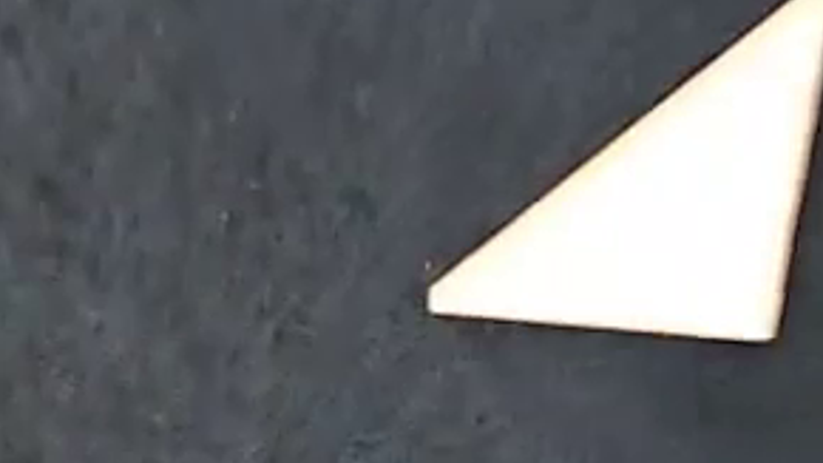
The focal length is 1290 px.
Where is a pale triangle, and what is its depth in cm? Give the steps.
Position in the image: (674, 197)
Opposite edges: (623, 132), (780, 330)
Size in pixels = √((780 - 623)² + (330 - 132)²) = 253 px
Actual size ≈ 2.8 cm
Distance = focal length · actual size / size in pixels = 1290 · 2.8 / 253 = 14.3 cm
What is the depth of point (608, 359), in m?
0.144
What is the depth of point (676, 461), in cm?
14.9
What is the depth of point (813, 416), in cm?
14.6
